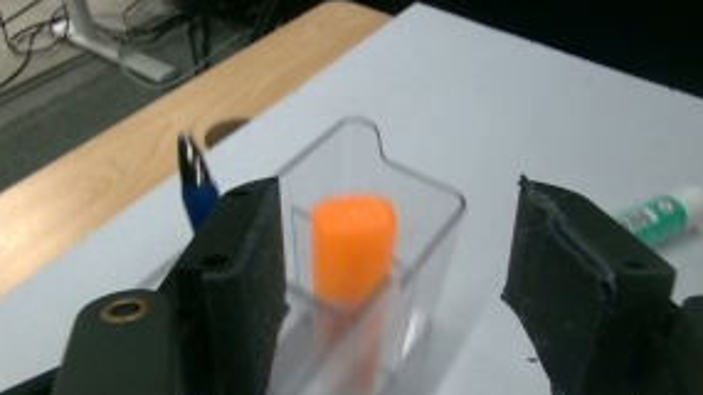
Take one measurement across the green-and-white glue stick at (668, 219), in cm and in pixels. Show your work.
Physical size ~ 2.6 cm
Edges: (658, 195), (675, 236)
Apparent size = sqrt((675 - 658)**2 + (236 - 195)**2) = 44 px
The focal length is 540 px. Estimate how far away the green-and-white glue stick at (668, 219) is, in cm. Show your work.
Depth = focal length * physical size / apparent size = 540 * 2.6 / 44 = 31.9 cm
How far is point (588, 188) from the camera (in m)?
0.359
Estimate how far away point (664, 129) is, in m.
0.410
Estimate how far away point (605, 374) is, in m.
0.087
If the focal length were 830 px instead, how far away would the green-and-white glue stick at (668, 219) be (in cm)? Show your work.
Depth = focal length * physical size / apparent size = 830 * 2.6 / 44 = 49.0 cm
